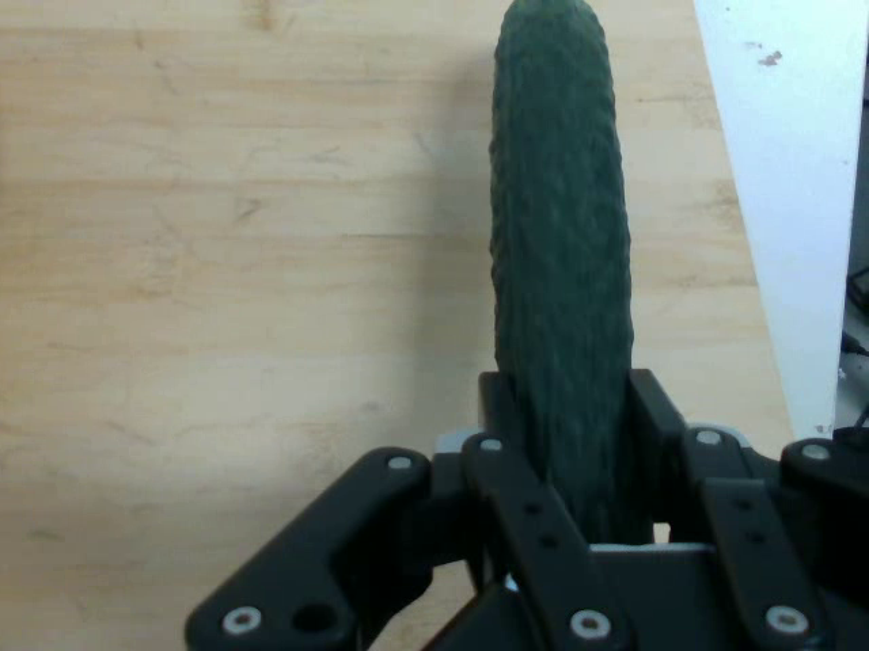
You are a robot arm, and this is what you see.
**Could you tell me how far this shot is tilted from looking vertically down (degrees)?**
25

